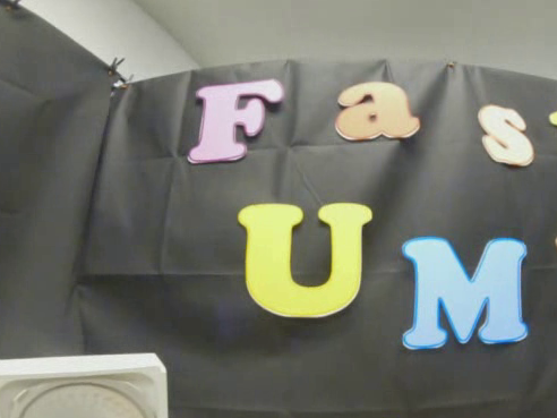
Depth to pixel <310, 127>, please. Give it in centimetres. 110.8
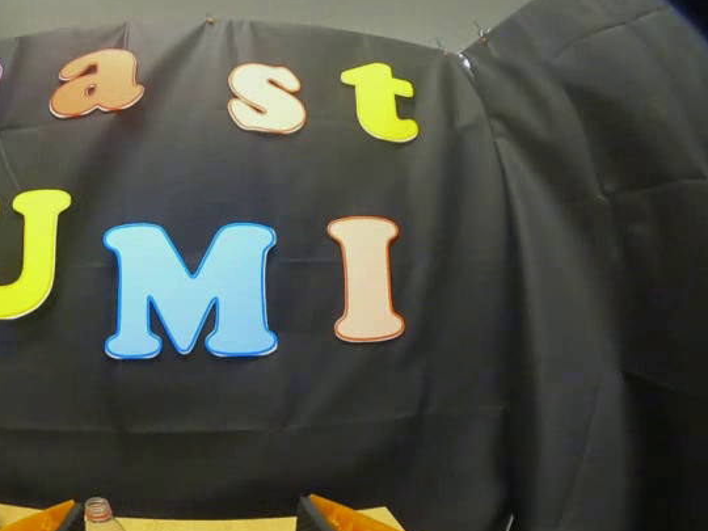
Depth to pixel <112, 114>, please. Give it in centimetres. 78.2
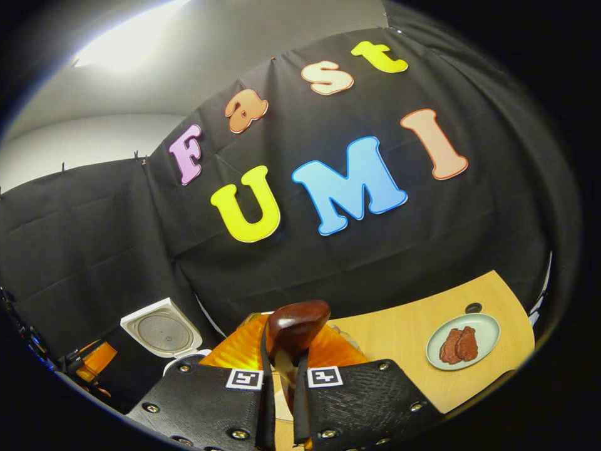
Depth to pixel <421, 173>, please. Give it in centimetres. 58.5
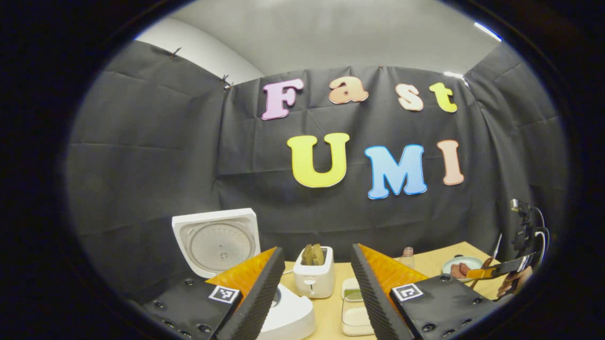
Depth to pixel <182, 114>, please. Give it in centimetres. 81.0
